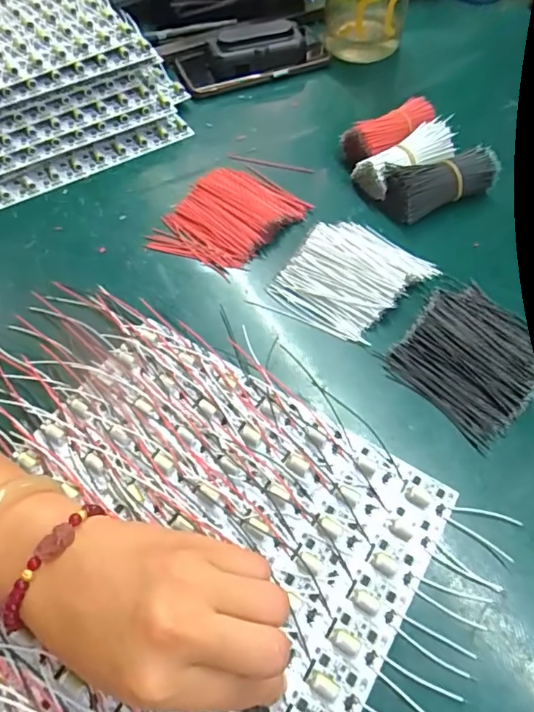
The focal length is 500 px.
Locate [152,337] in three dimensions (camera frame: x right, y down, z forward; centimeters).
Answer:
(-8.2, -1.3, 35.9)

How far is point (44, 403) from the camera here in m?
0.333

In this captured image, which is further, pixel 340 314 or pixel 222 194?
pixel 222 194

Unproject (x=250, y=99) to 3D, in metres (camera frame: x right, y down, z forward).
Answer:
(-0.018, -0.275, 0.538)

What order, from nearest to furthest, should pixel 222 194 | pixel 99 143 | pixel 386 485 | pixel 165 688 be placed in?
1. pixel 165 688
2. pixel 386 485
3. pixel 222 194
4. pixel 99 143

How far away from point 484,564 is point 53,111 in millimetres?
498

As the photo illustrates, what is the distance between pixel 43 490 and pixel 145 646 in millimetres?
98

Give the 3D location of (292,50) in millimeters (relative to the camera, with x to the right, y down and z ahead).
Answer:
(27, -326, 534)

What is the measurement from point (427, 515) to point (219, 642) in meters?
0.150

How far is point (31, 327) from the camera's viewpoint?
37.0 cm

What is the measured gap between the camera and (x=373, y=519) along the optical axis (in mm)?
294

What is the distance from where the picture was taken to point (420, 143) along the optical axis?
434mm

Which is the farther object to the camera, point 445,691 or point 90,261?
point 90,261

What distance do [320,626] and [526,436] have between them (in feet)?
0.572

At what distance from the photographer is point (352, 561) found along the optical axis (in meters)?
0.282

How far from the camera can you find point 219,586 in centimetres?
21.6

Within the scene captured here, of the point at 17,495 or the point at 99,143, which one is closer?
the point at 17,495

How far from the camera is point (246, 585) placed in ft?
0.720

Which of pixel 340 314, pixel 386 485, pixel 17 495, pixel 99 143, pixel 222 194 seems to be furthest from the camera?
pixel 99 143

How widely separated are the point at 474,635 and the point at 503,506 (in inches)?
2.94

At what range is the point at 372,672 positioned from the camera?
0.835 ft

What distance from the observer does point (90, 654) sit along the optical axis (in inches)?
8.08

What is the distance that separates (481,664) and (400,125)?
41.3cm
